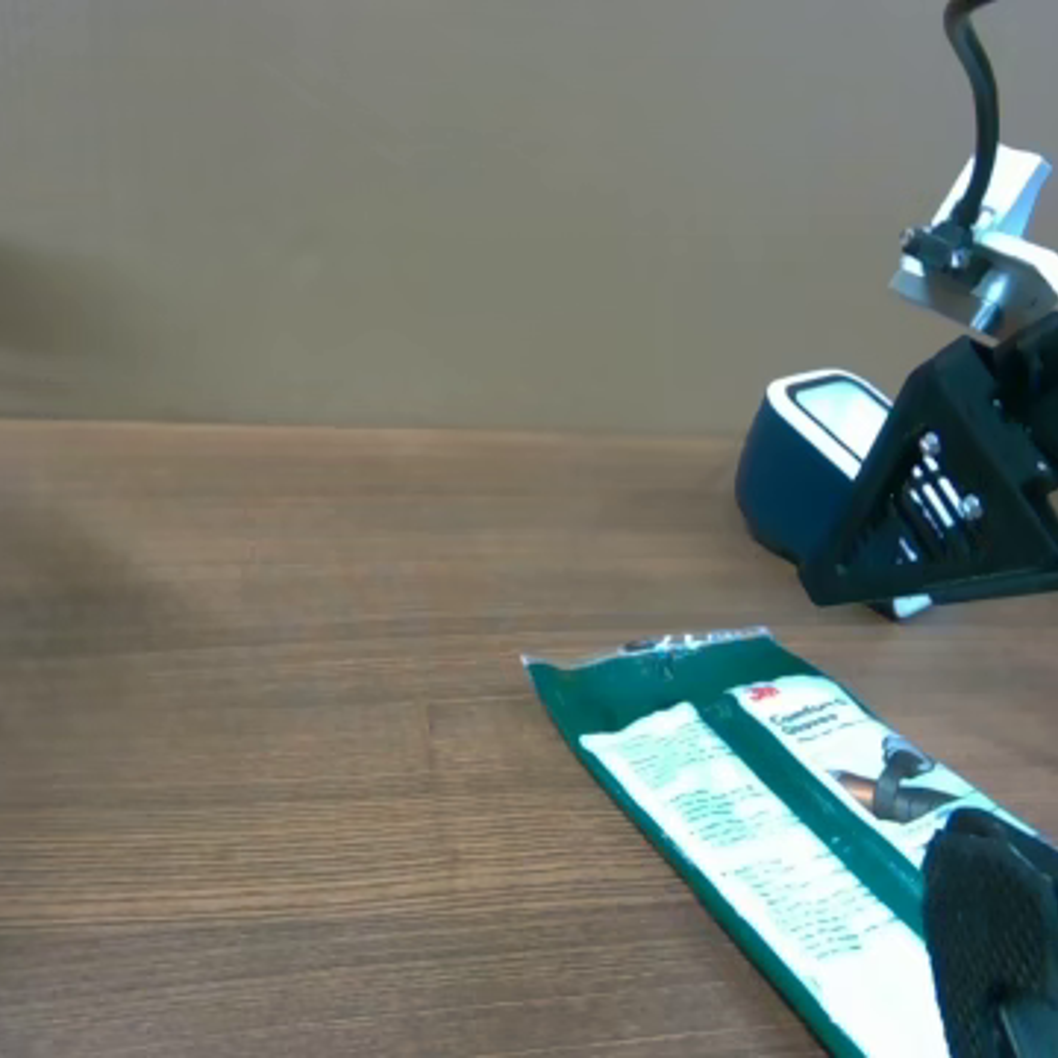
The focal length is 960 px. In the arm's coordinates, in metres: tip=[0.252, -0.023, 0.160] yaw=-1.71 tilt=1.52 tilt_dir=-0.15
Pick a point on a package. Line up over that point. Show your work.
Package: pixel (753, 794)
Going straight down, the gripper lands: below the picture
Error right in the picture ≈ 0.135 m
Error up in the picture ≈ 0.190 m
Picture right, in the arm's axes = (cos(yaw), sin(yaw)) = (cos(-1.71), sin(-1.71)) = (-0.139, -0.990)
Picture up, in the arm's axes = (-sin(yaw), cos(yaw)) = (0.990, -0.139)
Move = error right × picture right + error up × picture up = 0.135 × (-0.139, -0.990) + 0.190 × (0.990, -0.139) = (0.169, -0.160) m
Target = tip + move = (0.252, -0.023) + (0.169, -0.160) = (0.421, -0.183) m
Length of the move = √(0.169² + (-0.160)²) = 0.233 m
Lined up to begin with (within 0.02 m)? 0.233 ≥ 0.02, so no
